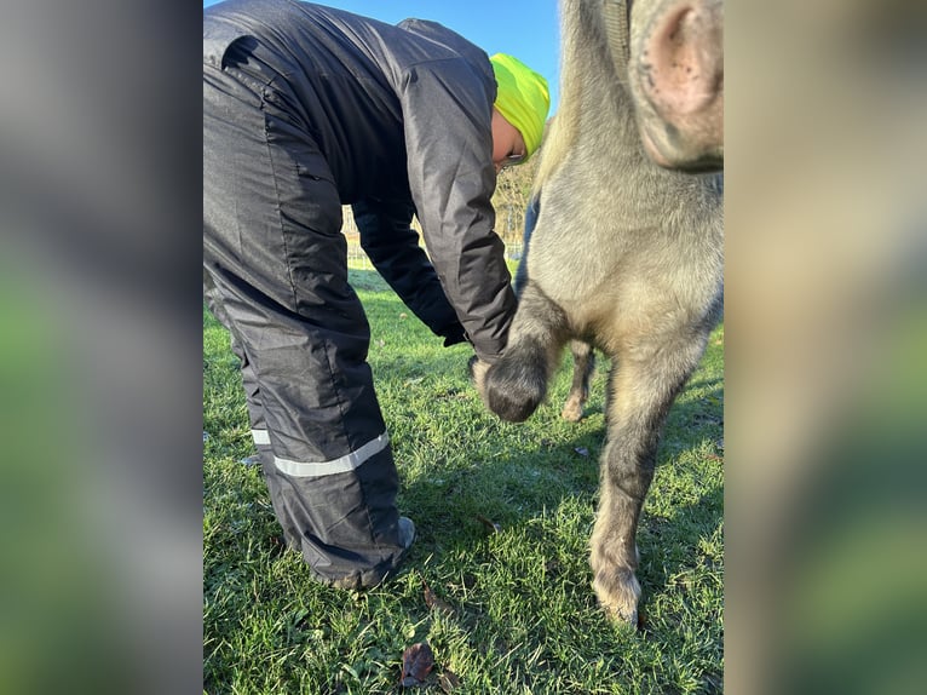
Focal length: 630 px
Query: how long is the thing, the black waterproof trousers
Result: 85.0 cm
